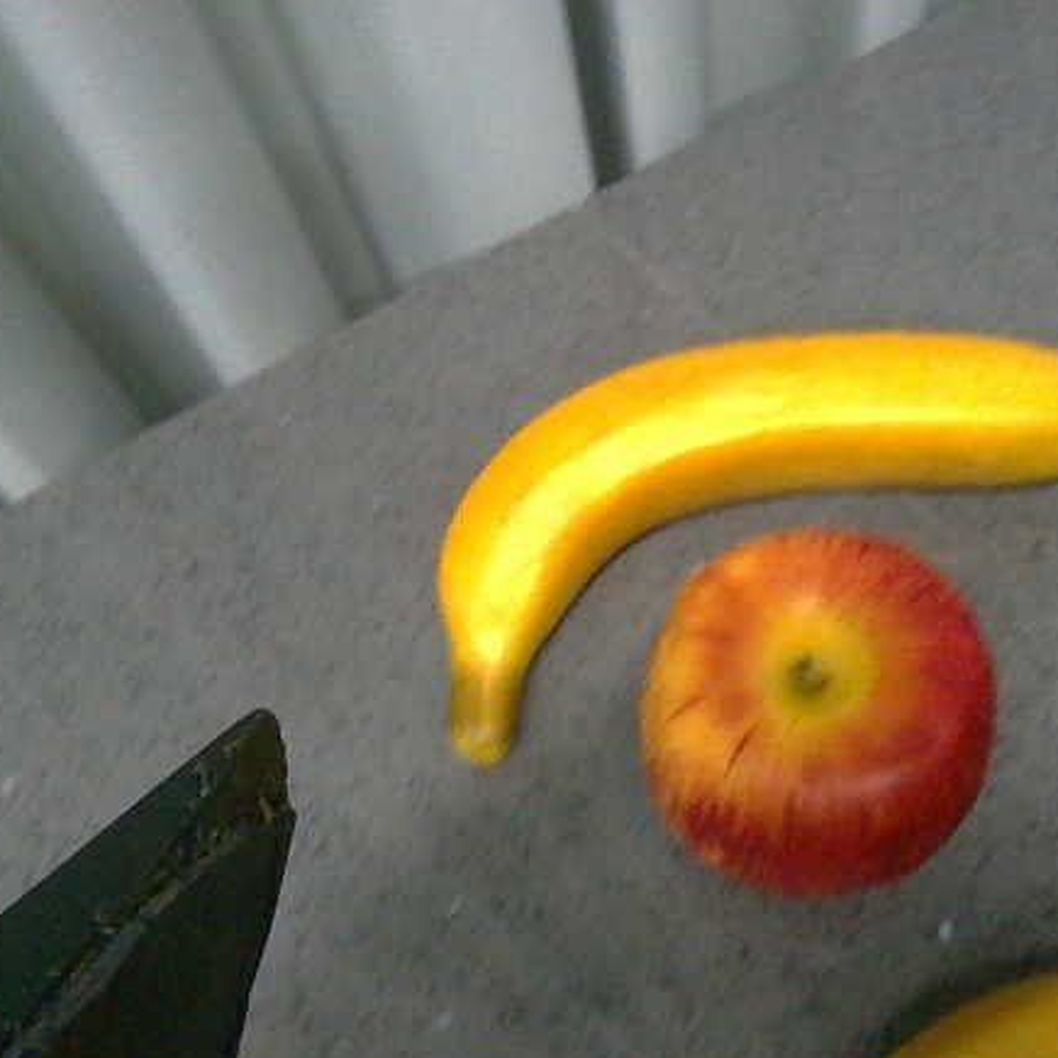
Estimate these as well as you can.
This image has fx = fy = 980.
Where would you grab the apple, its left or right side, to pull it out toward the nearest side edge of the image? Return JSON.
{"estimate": "right"}
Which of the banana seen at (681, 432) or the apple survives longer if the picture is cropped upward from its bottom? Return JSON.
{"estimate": "the banana"}
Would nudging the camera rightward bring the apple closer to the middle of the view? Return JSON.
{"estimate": "yes"}
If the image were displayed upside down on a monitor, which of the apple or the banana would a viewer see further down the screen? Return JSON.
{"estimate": "the banana"}
